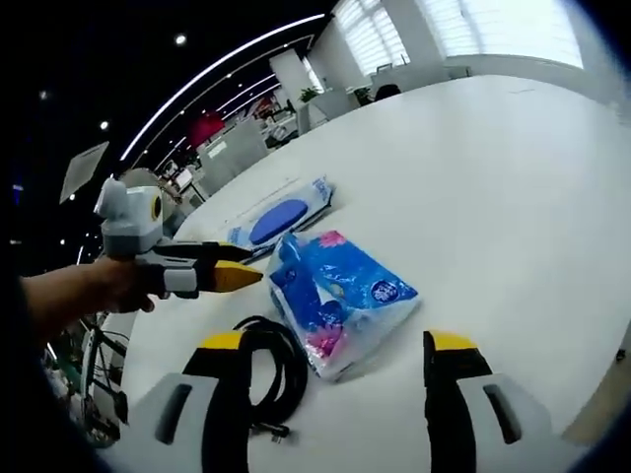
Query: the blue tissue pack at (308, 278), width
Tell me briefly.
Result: Just about 0.098m.
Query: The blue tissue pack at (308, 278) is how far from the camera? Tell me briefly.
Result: It's roughly 0.180m from the lens.
